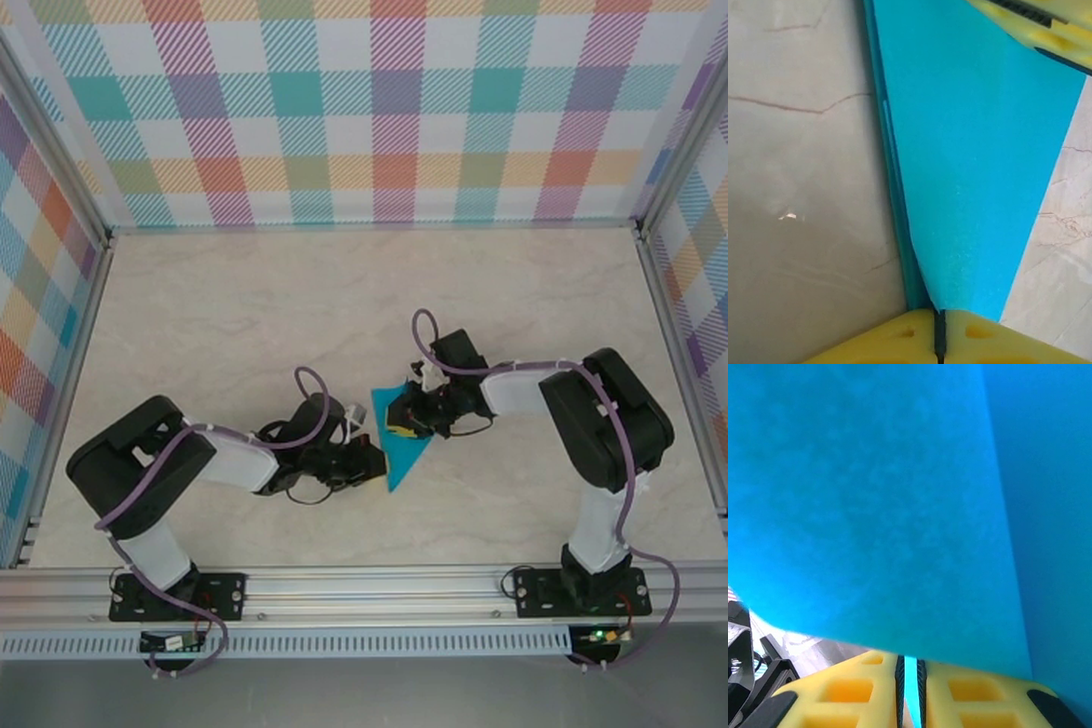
**Question:** What's the distance to the paper located at x=965, y=129 from the camera position (inches)?
**Answer:** 3.5

**Question:** Lining up with the paper located at x=965, y=129 — what's the left/right and up/down move for the gripper (inches)? Positive means right and up.
**Answer:** [+0.2, +1.6]

